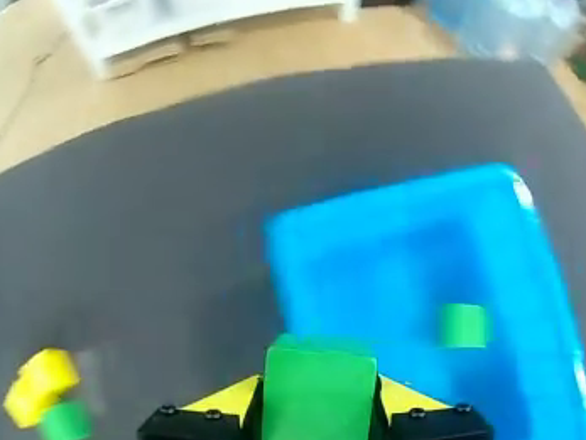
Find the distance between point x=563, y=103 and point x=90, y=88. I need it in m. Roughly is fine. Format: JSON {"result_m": 1.68}
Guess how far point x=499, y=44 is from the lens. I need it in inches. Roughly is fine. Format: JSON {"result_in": 45}
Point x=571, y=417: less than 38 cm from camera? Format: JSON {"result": true}
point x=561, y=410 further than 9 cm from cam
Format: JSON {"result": true}
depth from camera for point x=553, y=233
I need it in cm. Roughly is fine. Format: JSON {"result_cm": 26}
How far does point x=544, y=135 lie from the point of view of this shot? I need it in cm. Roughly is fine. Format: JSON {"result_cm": 31}
